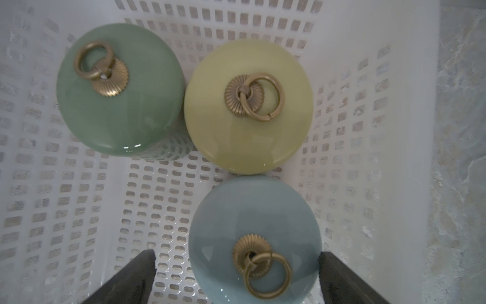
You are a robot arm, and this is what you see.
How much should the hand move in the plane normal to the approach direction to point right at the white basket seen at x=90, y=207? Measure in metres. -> left by 0.150m / down by 0.030m
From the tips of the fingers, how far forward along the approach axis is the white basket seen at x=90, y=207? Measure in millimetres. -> 71mm
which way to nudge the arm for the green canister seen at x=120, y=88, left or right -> left
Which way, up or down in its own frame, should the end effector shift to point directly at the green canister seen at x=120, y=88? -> up
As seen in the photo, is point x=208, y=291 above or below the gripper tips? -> below
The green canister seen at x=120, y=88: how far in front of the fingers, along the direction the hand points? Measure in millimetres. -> 44mm
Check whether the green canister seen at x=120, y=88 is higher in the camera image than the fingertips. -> yes
